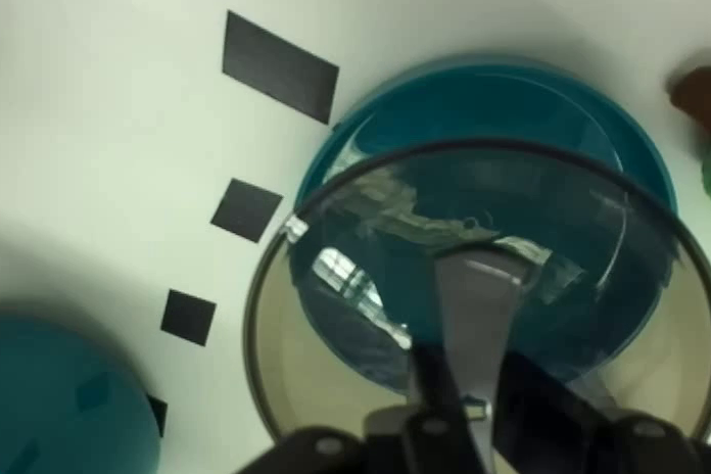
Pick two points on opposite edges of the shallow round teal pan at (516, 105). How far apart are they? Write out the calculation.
Actual size ≈ 8.6 cm
Edge pixels: (331, 130), (644, 130)
Size in the image = 644 - 331 = 313 px
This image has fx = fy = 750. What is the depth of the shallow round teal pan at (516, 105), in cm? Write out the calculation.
Depth = focal length × actual size / size in the image = 750 × 8.6 / 313 = 20.6 cm
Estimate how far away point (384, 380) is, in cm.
18.8
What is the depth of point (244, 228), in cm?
25.8
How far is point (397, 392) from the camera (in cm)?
18.9
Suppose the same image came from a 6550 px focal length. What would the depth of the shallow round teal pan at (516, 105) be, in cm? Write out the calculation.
Depth = focal length × actual size / size in the image = 6550 × 8.6 / 313 = 180.0 cm
